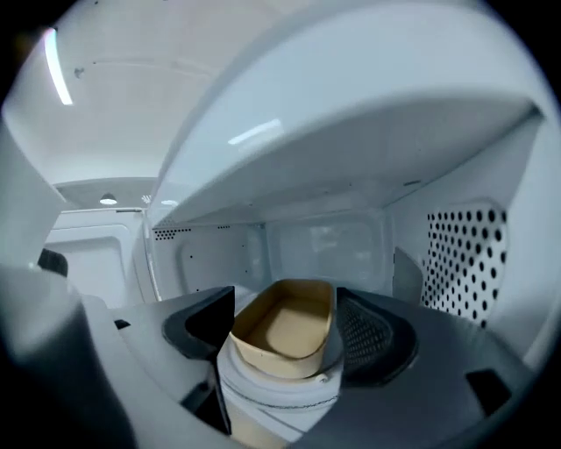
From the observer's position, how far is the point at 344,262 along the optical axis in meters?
0.260

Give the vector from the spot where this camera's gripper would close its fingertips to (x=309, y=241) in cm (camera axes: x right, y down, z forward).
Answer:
(7.2, -1.0, 19.5)

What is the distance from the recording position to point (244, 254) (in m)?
0.315

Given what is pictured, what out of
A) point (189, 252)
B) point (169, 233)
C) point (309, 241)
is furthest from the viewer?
point (309, 241)

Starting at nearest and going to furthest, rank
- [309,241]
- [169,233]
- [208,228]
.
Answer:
[169,233] < [208,228] < [309,241]

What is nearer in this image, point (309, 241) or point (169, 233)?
point (169, 233)

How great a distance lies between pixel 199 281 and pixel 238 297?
3.96 inches

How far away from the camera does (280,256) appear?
0.346m

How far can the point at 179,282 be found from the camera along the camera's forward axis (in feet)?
0.570

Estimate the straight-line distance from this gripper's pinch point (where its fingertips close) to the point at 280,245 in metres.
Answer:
0.239

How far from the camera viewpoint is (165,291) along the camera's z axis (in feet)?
0.488

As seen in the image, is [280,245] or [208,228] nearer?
[208,228]

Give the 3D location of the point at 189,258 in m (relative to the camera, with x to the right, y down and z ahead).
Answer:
(-0.159, 0.061, 0.198)

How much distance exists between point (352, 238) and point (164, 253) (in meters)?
0.333

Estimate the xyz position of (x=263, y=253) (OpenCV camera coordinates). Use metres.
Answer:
(-0.050, 0.081, 0.351)

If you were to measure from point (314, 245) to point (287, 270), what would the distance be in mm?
106

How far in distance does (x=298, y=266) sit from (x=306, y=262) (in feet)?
0.080

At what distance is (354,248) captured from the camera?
0.811 ft

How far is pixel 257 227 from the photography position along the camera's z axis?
0.340 meters

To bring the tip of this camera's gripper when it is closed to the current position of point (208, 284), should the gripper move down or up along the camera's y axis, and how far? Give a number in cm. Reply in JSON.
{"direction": "down", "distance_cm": 6.6}

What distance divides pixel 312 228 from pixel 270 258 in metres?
0.147

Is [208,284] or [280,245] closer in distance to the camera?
[208,284]

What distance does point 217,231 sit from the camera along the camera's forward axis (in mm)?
251

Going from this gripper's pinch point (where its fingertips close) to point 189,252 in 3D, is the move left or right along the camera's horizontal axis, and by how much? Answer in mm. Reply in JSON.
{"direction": "left", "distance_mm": 151}

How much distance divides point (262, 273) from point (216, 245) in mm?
151

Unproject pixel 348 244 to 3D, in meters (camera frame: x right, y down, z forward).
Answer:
(0.137, 0.044, 0.254)

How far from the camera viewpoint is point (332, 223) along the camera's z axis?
0.881 ft
